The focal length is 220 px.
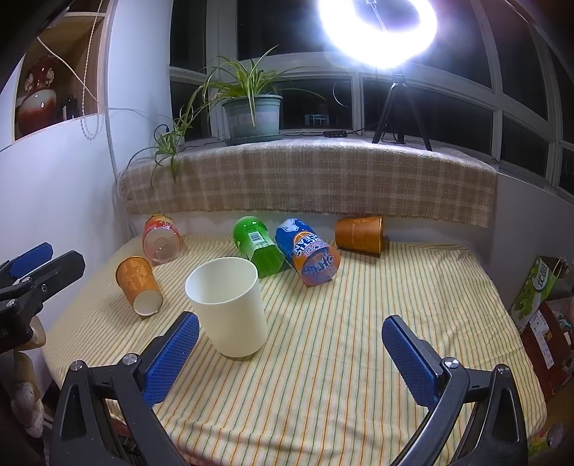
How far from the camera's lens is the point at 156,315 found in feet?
0.943

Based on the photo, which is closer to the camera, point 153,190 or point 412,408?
point 412,408

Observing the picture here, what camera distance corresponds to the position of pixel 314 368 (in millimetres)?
215

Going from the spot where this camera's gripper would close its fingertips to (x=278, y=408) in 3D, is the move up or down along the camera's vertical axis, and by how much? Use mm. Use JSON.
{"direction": "down", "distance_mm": 121}

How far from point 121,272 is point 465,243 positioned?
2.246 ft

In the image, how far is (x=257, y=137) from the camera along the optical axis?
17.95 inches

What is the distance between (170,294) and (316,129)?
42.45 inches

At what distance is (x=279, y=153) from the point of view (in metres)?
0.381

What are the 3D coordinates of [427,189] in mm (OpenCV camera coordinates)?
(265, -111, 351)

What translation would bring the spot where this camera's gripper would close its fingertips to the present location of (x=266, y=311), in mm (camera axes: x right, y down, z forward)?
(-32, 51, 166)

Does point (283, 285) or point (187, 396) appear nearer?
point (187, 396)

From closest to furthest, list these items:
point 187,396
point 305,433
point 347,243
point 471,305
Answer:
point 305,433
point 187,396
point 471,305
point 347,243

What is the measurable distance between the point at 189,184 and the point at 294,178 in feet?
0.787

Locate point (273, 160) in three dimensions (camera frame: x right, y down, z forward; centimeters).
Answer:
(-2.9, -16.3, 38.9)

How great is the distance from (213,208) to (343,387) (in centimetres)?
42.4

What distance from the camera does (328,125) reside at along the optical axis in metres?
1.032

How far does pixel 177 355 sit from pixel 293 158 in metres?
0.370

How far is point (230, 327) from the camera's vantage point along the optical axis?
0.646 ft

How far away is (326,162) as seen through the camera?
14.64 inches

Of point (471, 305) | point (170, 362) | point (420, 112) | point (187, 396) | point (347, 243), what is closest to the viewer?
point (170, 362)

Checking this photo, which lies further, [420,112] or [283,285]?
[420,112]

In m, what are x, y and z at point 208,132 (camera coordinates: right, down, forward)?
(-0.439, -0.631, 1.025)

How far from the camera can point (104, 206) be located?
45.6cm

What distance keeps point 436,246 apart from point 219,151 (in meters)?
0.491

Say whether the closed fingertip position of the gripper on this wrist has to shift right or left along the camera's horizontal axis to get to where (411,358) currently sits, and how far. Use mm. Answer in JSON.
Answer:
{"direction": "right", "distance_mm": 47}

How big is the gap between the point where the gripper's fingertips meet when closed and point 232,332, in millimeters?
103

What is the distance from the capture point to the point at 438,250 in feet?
1.233
